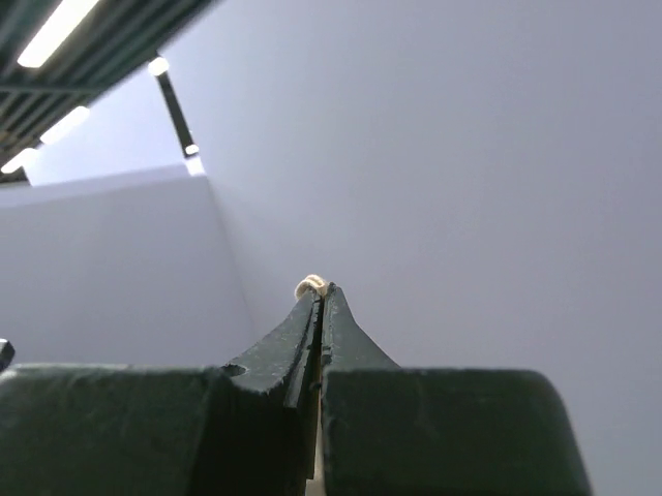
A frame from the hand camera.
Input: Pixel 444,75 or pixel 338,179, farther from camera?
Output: I'd go with pixel 338,179.
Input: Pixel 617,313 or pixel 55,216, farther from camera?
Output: I'd go with pixel 55,216.
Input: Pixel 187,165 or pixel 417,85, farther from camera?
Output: I'd go with pixel 187,165.
